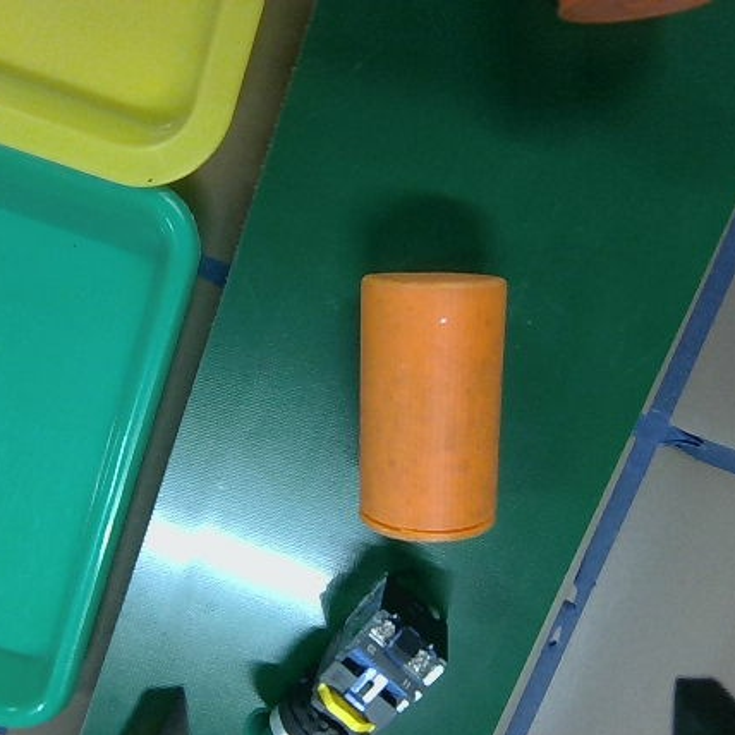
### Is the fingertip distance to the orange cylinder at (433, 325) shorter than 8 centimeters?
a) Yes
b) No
b

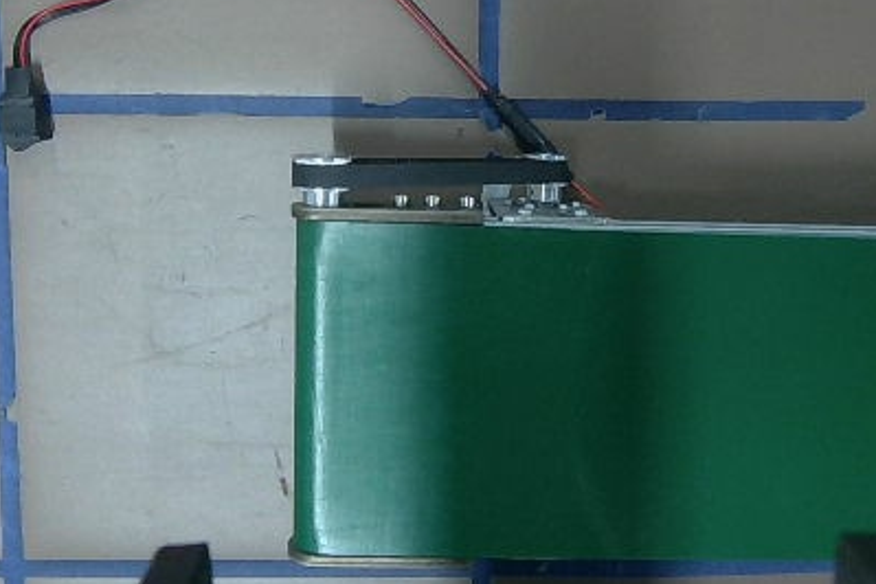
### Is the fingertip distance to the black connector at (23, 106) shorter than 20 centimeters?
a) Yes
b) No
b

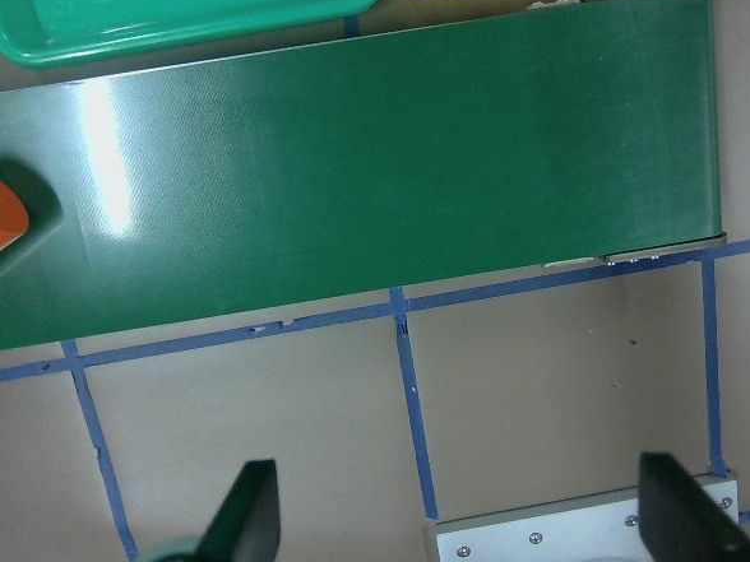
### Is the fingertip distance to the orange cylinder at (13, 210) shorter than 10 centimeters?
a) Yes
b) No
b

